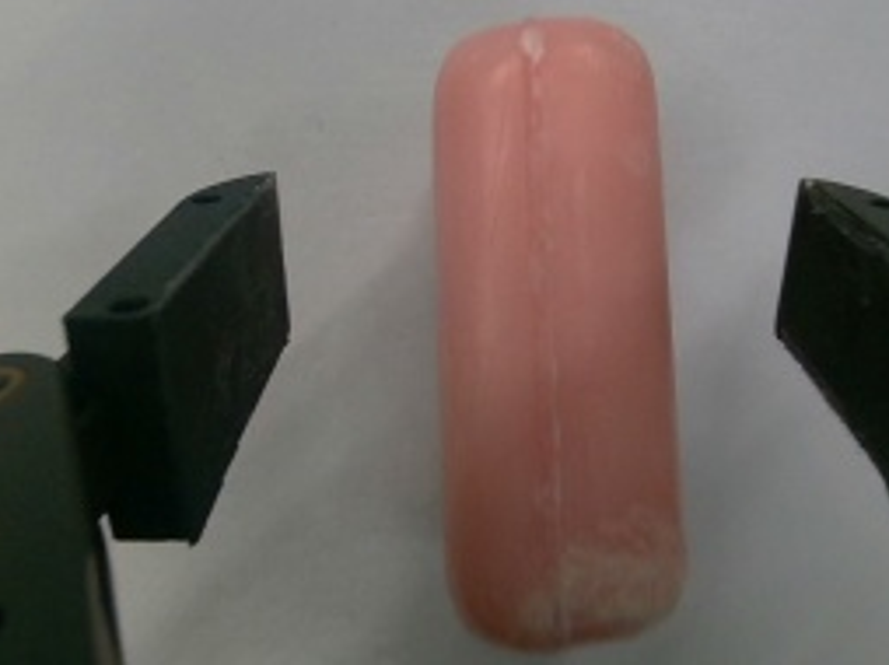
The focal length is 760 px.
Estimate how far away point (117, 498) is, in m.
0.076
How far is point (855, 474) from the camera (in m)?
0.141
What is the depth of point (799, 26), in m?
0.152
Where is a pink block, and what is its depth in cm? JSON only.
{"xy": [551, 232], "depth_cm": 9.2}
